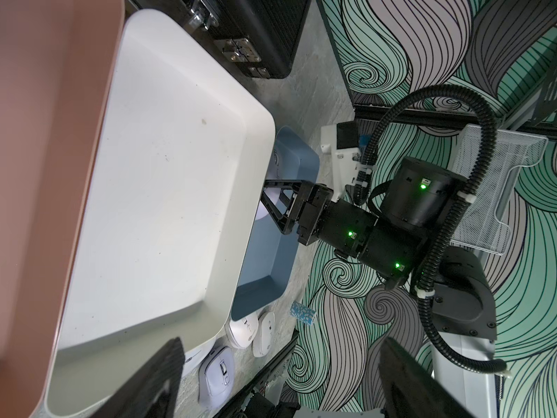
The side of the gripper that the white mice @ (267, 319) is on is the left.
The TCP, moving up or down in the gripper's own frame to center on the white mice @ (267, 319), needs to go 0.333 meters down.
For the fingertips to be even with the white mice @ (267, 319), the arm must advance 0.293 meters.
